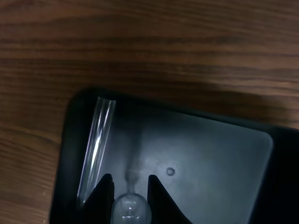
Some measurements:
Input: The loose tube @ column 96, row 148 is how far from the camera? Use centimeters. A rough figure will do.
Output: 18 cm
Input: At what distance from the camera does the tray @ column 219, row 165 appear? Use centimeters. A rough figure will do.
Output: 19 cm
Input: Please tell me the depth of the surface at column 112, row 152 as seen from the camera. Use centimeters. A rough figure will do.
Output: 19 cm
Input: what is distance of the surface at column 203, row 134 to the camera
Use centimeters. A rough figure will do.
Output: 19 cm
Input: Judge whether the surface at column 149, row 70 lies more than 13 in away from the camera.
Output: No
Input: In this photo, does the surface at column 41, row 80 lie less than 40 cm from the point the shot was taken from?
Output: Yes
